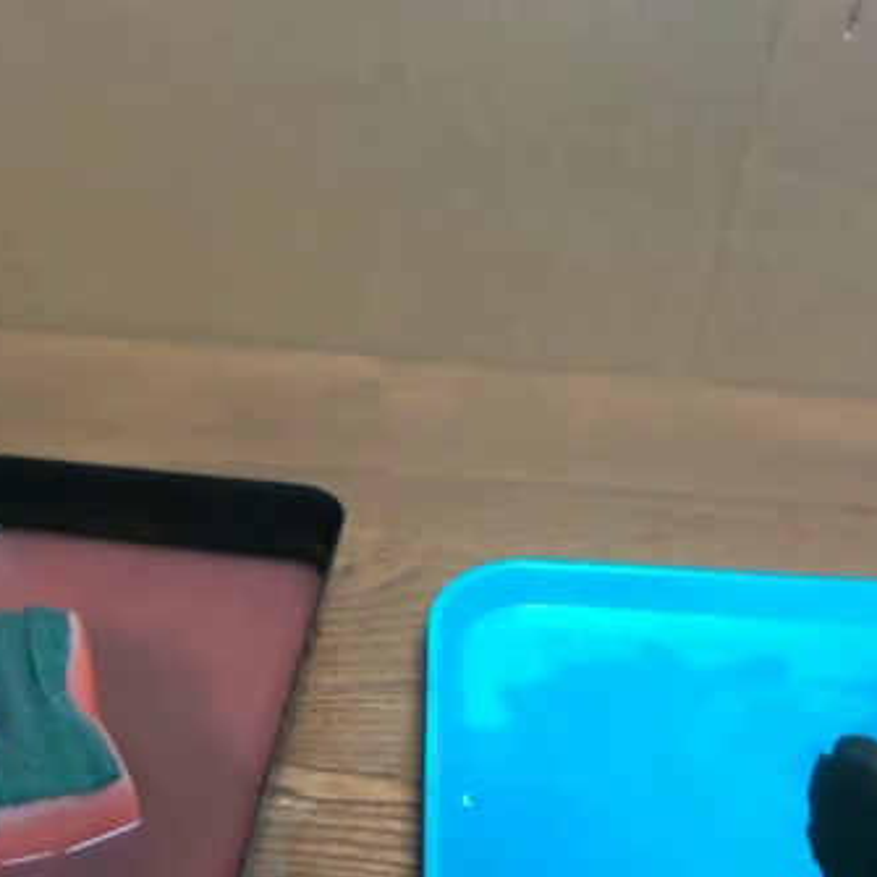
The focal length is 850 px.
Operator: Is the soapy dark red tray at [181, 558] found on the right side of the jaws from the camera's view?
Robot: No.
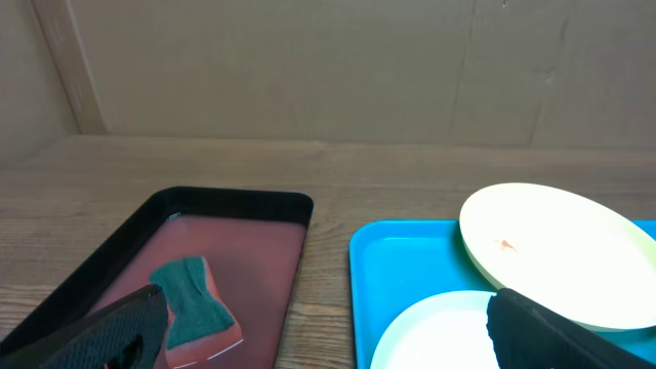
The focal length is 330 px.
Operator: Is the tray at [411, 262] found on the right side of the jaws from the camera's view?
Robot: Yes.
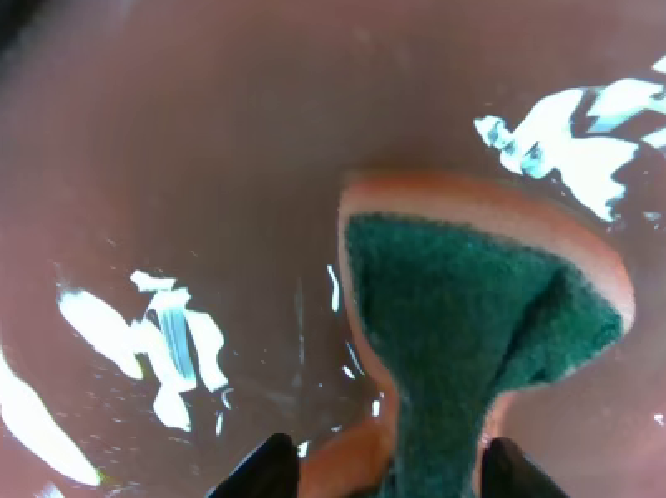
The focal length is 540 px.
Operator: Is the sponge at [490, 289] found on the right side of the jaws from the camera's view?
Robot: Yes.
